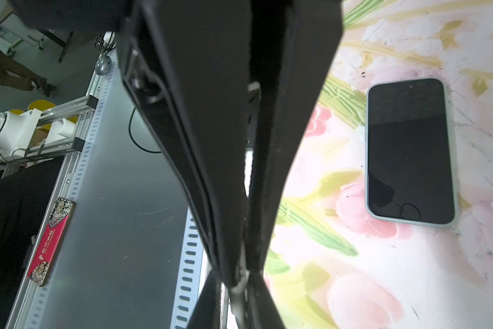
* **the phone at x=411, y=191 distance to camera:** 23.3 centimeters
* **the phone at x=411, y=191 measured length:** 14.8 centimeters
